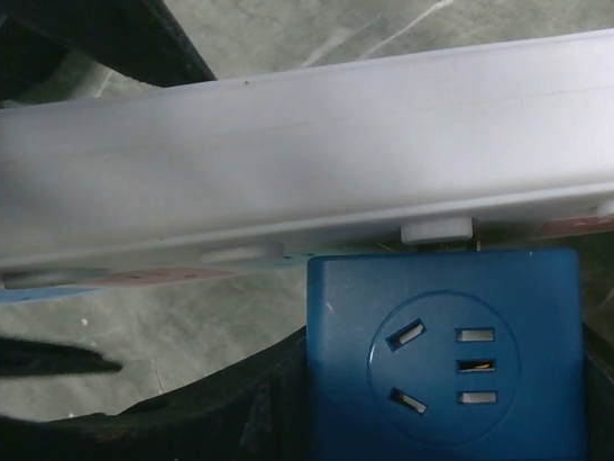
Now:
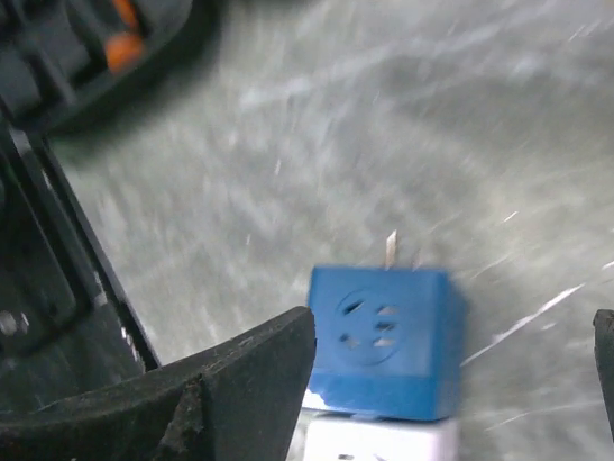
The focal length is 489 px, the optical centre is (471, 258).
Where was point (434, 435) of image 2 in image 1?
out of view
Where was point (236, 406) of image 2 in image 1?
on the gripper
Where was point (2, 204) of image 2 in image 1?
out of view
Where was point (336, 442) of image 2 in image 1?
out of view
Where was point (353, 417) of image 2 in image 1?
out of view
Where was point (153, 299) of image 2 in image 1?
out of view
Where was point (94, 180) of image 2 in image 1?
out of view
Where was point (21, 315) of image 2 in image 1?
out of view
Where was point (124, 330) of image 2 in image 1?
out of view
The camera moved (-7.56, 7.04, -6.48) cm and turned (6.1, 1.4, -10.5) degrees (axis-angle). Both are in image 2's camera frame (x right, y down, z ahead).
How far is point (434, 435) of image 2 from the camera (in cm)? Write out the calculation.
Same point in image 1: out of view, so can't triangulate
Depth ≈ 19.6 cm
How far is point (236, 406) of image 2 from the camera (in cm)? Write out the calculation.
Same point in image 1: it moves with the camera, so can't triangulate
Depth ≈ 10.0 cm
